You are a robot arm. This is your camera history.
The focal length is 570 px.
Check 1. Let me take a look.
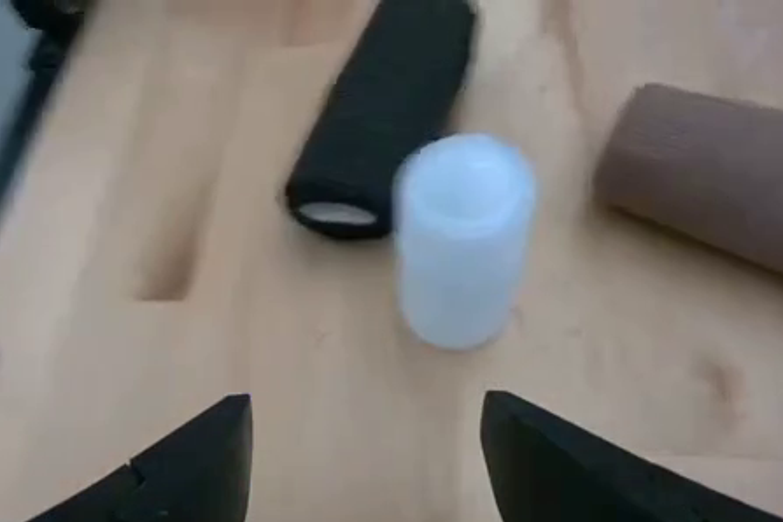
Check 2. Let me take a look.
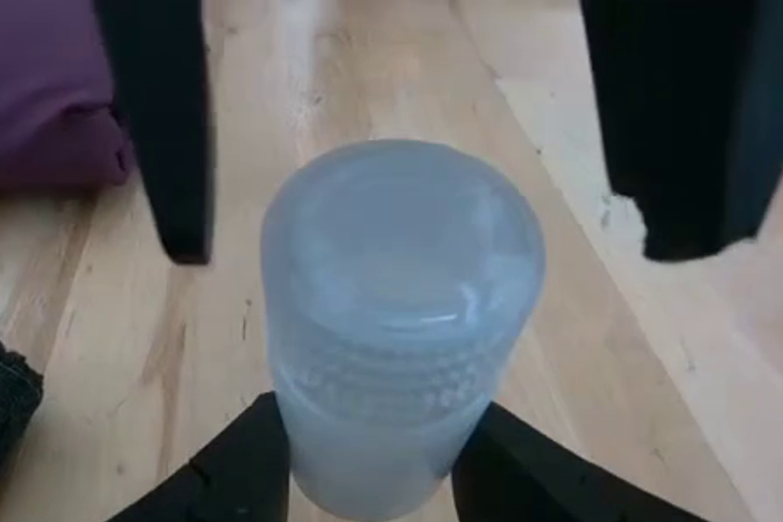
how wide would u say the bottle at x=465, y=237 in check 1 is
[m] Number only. 0.035
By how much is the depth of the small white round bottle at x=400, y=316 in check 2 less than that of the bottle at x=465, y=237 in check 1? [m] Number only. 0.073
